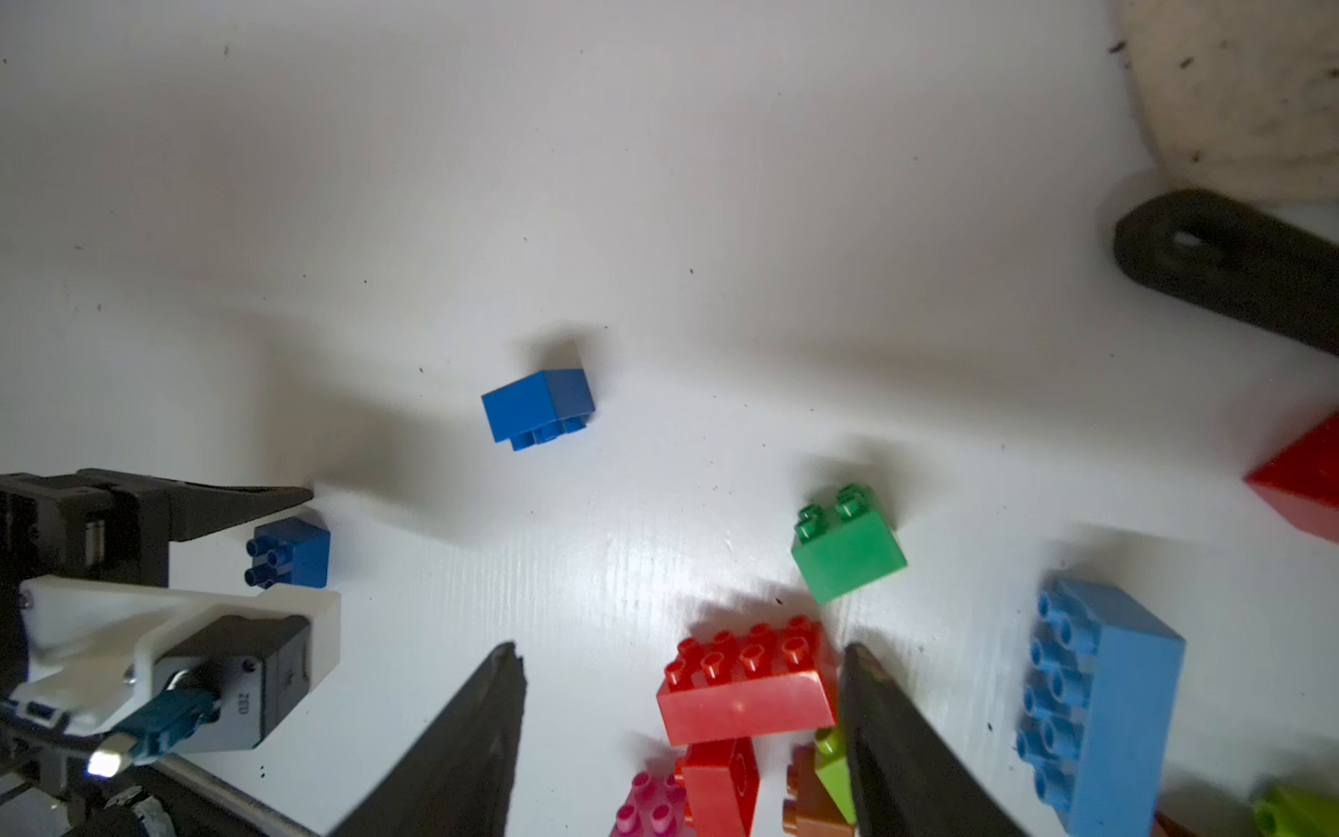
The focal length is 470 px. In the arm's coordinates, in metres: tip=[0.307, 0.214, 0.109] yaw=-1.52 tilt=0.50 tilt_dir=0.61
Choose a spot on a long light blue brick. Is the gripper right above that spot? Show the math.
Long light blue brick: at (1103, 697)
Going straight down, the gripper lands at: (752, 531)
Gap right in the image ≈ 0.105 m
Gap up in the image ≈ -0.027 m
Image right, in the arm's axes = (cos(yaw), sin(yaw)) = (cos(-1.52), sin(-1.52)) = (0.051, -0.999)
Image up, in the arm's axes = (-sin(yaw), cos(yaw)) = (0.999, 0.051)
Move = gap right · image right + gap up · image up = 0.105 · (0.051, -0.999) + (-0.027) · (0.999, 0.051) = (-0.022, -0.106) m
Target = tip + move = (0.307, 0.214) + (-0.022, -0.106) = (0.285, 0.108) m
Length of the move = √((-0.022)² + (-0.106)²) = 0.108 m
Lined up (within 0.02 m)? 0.108 ≥ 0.02, so no
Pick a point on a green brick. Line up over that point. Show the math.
Green brick: at (848, 544)
Going straight down, the gripper lands at: (752, 531)
Gap right in the image ≈ 0.035 m
Gap up in the image ≈ 0.008 m (as if seen from straight overhead; perspective puts the point's pixel below the landing spot)
Image right, in the arm's axes = (cos(yaw), sin(yaw)) = (cos(-1.52), sin(-1.52)) = (0.051, -0.999)
Image up, in the arm's axes = (-sin(yaw), cos(yaw)) = (0.999, 0.051)
Move = gap right · image right + gap up · image up = 0.035 · (0.051, -0.999) + 0.008 · (0.999, 0.051) = (0.010, -0.035) m
Target = tip + move = (0.307, 0.214) + (0.010, -0.035) = (0.317, 0.179) m
Length of the move = √(0.010² + (-0.035)²) = 0.036 m
Lined up already (within 0.02 m)? 0.036 ≥ 0.02, so no
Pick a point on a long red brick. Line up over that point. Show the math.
Long red brick: at (745, 689)
Going straight down, the gripper lands at: (752, 531)
Gap right in the image ≈ 0.002 m
Gap up in the image ≈ -0.046 m
Image right, in the arm's axes = (cos(yaw), sin(yaw)) = (cos(-1.52), sin(-1.52)) = (0.051, -0.999)
Image up, in the arm's axes = (-sin(yaw), cos(yaw)) = (0.999, 0.051)
Move = gap right · image right + gap up · image up = 0.002 · (0.051, -0.999) + (-0.046) · (0.999, 0.051) = (-0.046, -0.004) m
Target = tip + move = (0.307, 0.214) + (-0.046, -0.004) = (0.261, 0.210) m
Length of the move = √((-0.046)² + (-0.004)²) = 0.046 m
Lined up already (within 0.02 m)? 0.046 ≥ 0.02, so no
